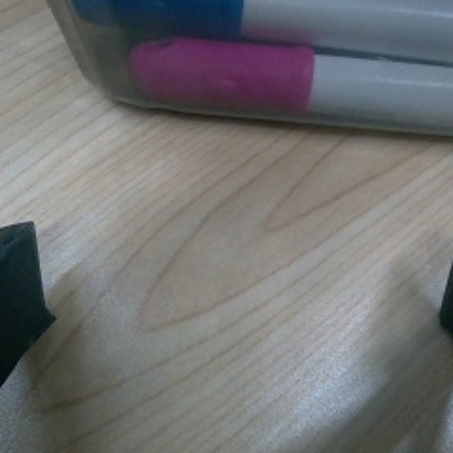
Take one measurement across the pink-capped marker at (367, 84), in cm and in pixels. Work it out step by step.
True size ≈ 1.5 cm
Edge pixels: (364, 122), (370, 62)
Apparent size = √((370 - 364)² + (122 - 62)²) = 60 px
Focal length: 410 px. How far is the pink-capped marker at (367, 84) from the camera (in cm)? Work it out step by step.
Depth = focal length × true size / apparent size = 410 × 1.5 / 60 = 10.2 cm
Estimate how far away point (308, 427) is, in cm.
8.9
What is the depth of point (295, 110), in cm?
10.9
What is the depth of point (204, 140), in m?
0.119
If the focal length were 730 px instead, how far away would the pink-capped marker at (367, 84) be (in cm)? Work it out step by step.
Depth = focal length × true size / apparent size = 730 × 1.5 / 60 = 18.2 cm
